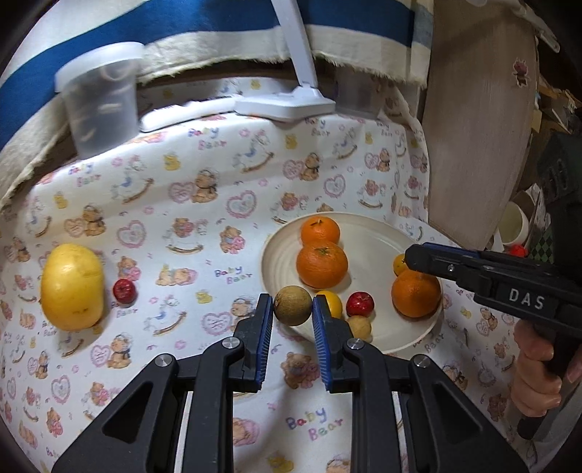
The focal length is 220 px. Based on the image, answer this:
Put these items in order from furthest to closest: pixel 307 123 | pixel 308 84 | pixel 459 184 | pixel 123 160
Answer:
pixel 459 184, pixel 308 84, pixel 307 123, pixel 123 160

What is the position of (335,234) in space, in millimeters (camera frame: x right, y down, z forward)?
(52, -9, 246)

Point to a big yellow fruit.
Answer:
(72, 287)

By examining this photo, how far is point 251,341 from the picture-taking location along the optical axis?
0.081 meters

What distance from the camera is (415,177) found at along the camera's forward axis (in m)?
0.359

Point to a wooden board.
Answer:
(477, 127)

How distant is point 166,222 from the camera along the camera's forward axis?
0.707 feet

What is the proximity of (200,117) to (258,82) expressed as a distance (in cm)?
12.5

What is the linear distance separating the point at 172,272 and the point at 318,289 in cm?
16.2

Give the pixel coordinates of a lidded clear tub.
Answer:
(100,113)

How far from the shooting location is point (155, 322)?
0.584ft

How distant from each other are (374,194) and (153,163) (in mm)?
292

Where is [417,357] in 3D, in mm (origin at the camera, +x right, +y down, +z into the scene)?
(48, 43, 66)

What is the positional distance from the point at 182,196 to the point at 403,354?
26.6 centimetres

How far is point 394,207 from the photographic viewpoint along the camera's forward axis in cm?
34.5

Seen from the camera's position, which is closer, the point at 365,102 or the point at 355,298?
the point at 355,298

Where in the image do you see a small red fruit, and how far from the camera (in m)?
[360,304], 0.184 m

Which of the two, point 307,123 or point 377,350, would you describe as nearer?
point 377,350

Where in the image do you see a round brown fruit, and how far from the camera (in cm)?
[293,307], 11.7 cm

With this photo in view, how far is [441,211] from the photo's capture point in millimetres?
339

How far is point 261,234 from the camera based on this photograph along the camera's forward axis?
27.4 centimetres

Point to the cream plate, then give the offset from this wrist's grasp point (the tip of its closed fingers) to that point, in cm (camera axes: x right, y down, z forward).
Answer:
(378,233), offset (11.8, -4.8, 14.9)

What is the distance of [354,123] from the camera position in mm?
268
